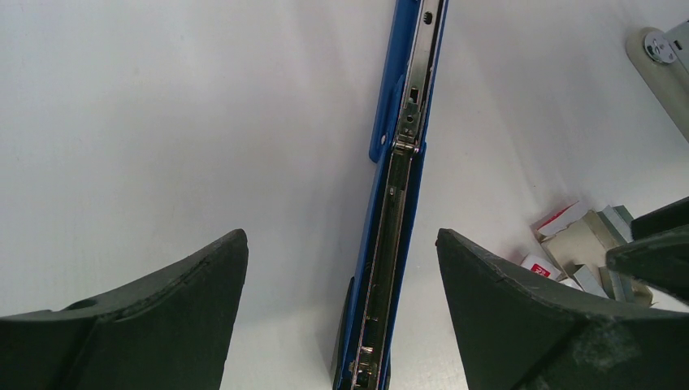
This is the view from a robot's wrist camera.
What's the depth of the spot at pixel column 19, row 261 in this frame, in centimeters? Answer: I'd say 17.8 centimeters.
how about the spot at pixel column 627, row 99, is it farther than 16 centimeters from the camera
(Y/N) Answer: Y
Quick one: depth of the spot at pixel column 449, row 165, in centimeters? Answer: The camera is 22.9 centimeters from the spot at pixel column 449, row 165.
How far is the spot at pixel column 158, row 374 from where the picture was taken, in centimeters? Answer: 7.9 centimeters, roughly.
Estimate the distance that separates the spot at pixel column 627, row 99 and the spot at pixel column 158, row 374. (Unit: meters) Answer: About 0.337 meters apart.
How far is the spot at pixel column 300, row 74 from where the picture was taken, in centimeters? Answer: The camera is 22.6 centimeters from the spot at pixel column 300, row 74.
